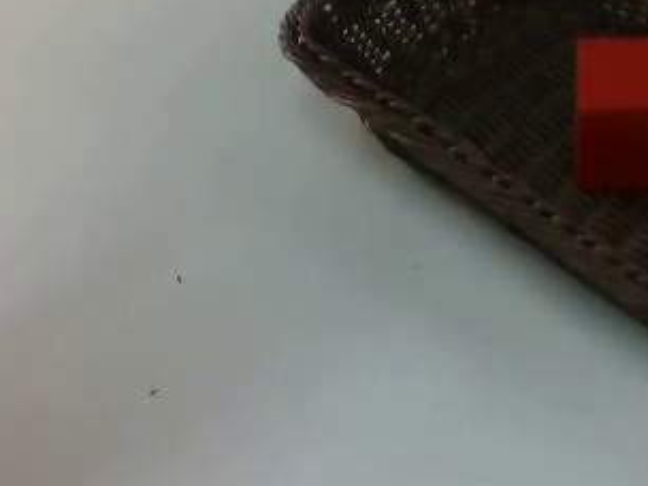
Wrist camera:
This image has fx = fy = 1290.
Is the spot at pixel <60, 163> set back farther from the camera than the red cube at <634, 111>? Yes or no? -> yes
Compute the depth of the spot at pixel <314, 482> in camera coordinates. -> about 50.9 centimeters
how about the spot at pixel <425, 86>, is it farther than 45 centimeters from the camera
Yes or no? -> yes
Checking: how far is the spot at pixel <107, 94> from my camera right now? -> about 70.0 centimeters
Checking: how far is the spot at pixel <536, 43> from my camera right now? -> about 66.6 centimeters
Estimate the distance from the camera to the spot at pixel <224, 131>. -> about 66.9 centimeters
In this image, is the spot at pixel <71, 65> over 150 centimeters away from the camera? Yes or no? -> no
